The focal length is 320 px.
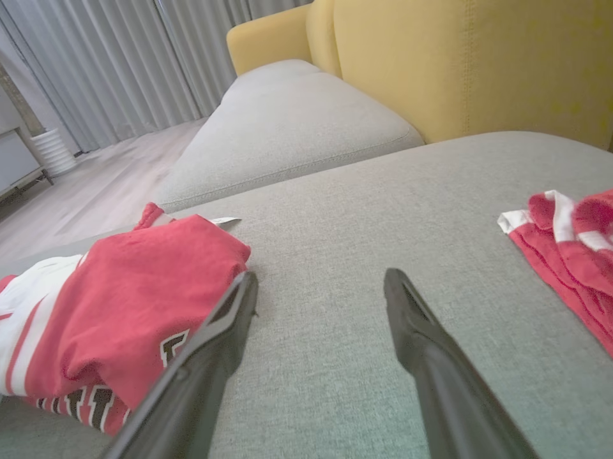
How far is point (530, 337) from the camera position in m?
0.155

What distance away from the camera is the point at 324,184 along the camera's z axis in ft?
1.226

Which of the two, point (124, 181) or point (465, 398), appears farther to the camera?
point (124, 181)

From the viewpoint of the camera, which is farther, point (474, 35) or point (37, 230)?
point (37, 230)

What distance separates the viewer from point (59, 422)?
0.177 metres

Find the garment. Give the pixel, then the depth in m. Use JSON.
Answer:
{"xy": [131, 287], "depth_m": 0.178}

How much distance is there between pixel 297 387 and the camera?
0.162m

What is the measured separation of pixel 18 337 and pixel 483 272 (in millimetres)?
272

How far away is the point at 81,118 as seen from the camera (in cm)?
344.1

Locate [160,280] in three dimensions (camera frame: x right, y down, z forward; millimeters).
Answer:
(-86, 31, 187)

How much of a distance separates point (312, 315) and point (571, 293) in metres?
0.149

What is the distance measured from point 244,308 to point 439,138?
597 millimetres

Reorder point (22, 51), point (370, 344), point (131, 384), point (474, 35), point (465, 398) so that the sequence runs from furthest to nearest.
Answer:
1. point (22, 51)
2. point (474, 35)
3. point (370, 344)
4. point (131, 384)
5. point (465, 398)

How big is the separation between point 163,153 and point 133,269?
8.657ft

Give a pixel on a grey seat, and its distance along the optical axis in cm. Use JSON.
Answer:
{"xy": [291, 120], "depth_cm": 72.7}

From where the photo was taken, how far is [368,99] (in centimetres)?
80.9

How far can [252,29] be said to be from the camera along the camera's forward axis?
247.1 centimetres

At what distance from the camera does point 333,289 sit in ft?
0.701

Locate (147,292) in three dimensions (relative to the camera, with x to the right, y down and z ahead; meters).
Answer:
(-0.090, 0.036, 0.177)
